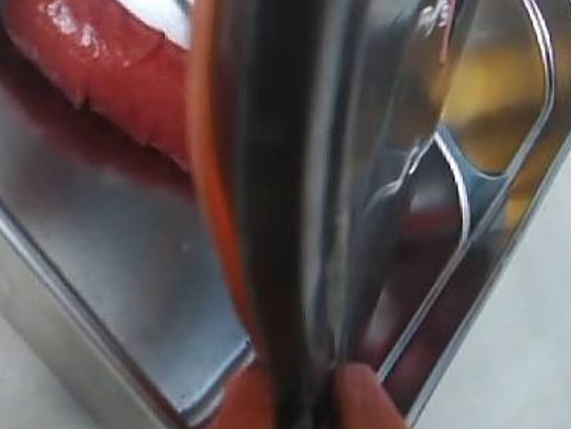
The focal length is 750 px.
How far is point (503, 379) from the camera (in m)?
0.30
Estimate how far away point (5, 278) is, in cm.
16.0
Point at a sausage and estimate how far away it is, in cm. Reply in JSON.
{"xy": [112, 64], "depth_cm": 18.4}
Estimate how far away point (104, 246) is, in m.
0.20
